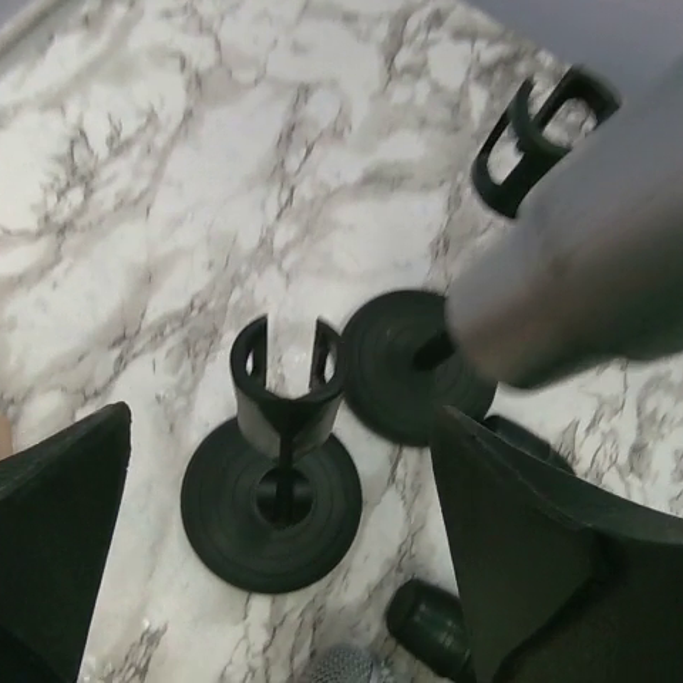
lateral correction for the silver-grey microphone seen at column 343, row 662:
Right.
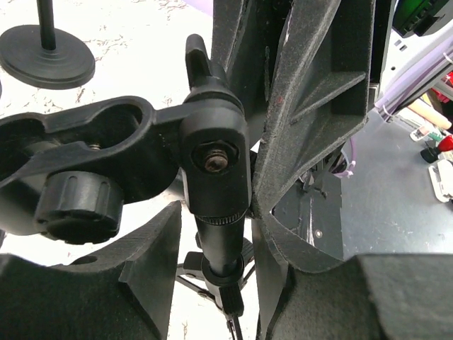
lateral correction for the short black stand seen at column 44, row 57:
Left.
